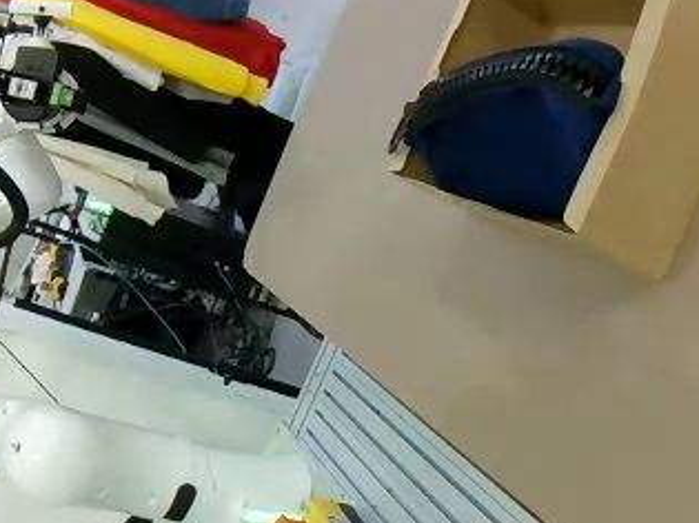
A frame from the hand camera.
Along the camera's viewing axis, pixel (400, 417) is 912 millimetres out.
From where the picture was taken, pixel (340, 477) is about 974 millimetres away.
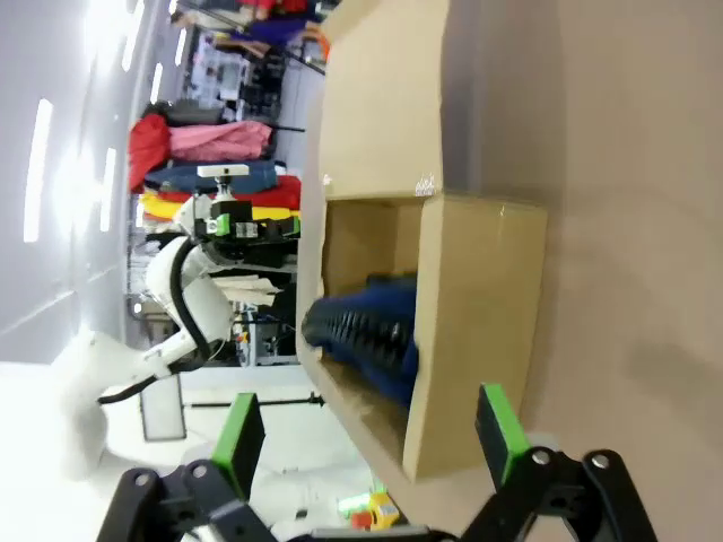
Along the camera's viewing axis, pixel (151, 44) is 5338 millimetres out.
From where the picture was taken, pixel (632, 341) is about 186 millimetres away.
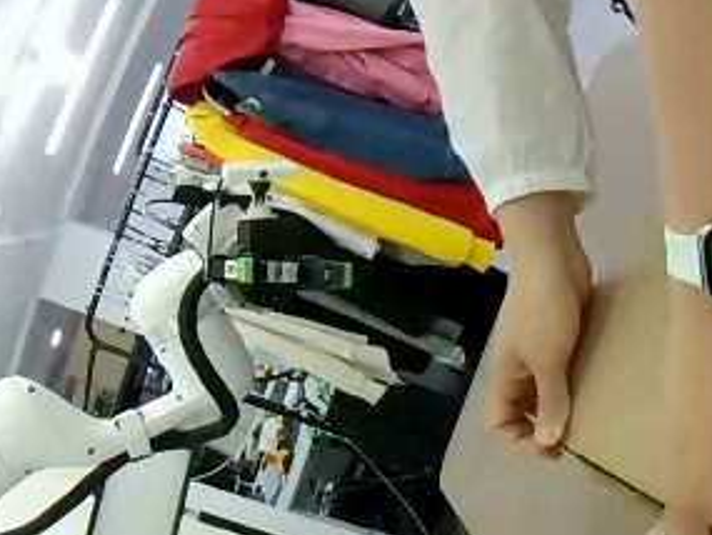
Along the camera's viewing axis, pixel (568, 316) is 625 millimetres out.
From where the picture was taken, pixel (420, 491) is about 3547 millimetres away.
